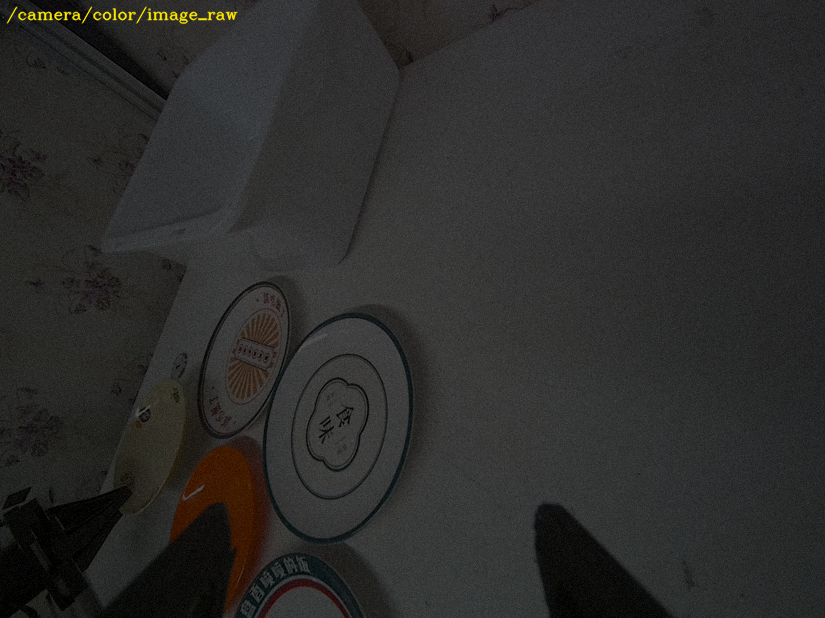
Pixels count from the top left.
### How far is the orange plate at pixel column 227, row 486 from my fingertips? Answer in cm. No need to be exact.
39 cm

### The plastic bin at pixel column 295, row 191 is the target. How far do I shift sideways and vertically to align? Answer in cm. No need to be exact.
7 cm left; 0 cm up

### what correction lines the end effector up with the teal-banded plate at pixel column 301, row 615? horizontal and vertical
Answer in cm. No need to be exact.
6 cm left; 27 cm down

